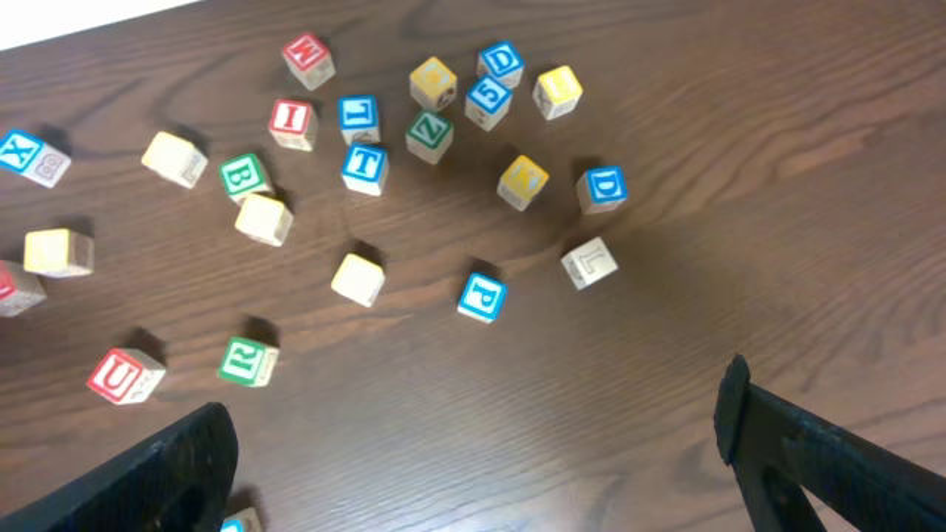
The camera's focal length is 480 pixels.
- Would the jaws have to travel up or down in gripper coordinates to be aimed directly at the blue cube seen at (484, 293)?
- Down
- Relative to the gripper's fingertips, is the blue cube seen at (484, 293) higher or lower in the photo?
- Higher
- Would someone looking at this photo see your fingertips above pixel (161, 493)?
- Yes
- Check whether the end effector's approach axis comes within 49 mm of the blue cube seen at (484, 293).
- No
